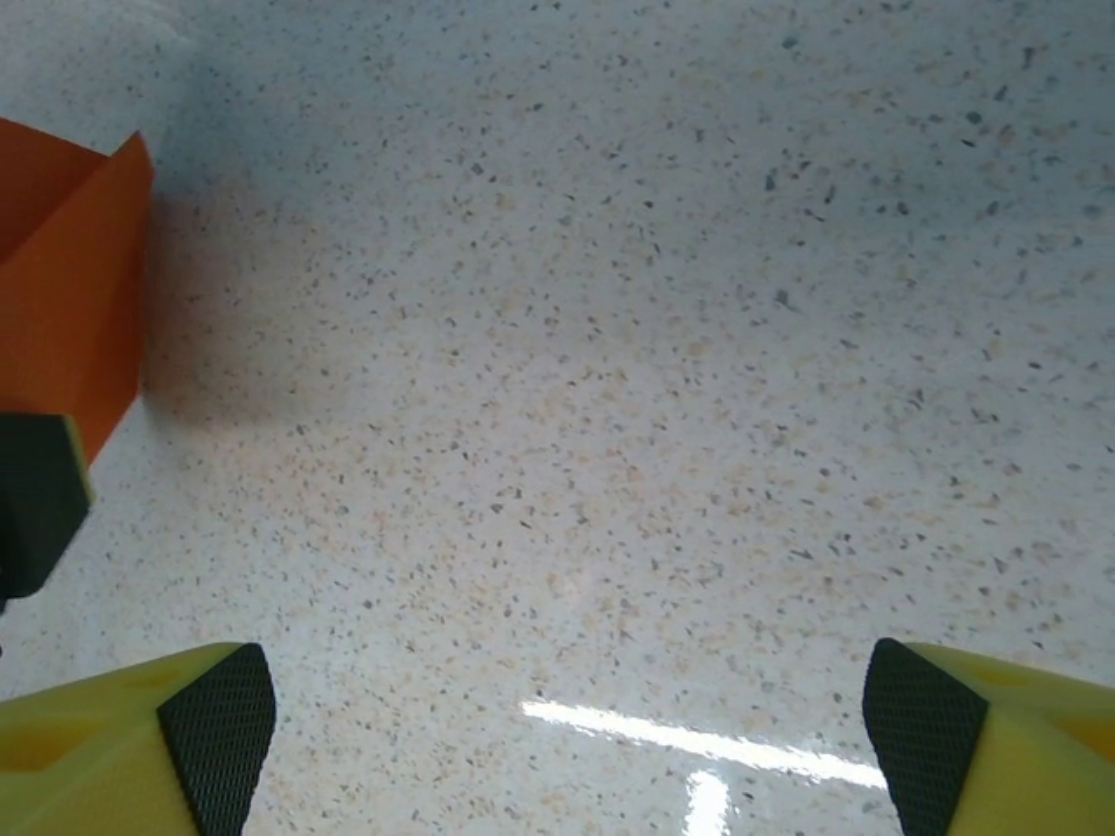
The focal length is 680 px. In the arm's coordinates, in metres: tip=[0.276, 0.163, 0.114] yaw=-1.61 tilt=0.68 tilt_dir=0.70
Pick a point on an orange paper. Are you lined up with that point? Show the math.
Orange paper: pixel (75, 208)
Where the gripper would land if lowered straight down: (755, 557)
Offset right in the image ~ -0.244 m
Offset up in the image ~ 0.126 m
Image right, in the arm's axes = (cos(yaw), sin(yaw)) = (cos(-1.61), sin(-1.61)) = (-0.039, -0.999)
Image up, in the arm's axes = (-sin(yaw), cos(yaw)) = (0.999, -0.039)
Move = offset right * image right + offset up * image up = -0.244 * (-0.039, -0.999) + 0.126 * (0.999, -0.039) = (0.135, 0.239) m
New position = tip + move = (0.276, 0.163) + (0.135, 0.239) = (0.411, 0.402) m
Distance to move = sqrt(0.135**2 + 0.239**2) = 0.274 m
Lined up (within 0.02 m)? 0.274 >= 0.02, so no
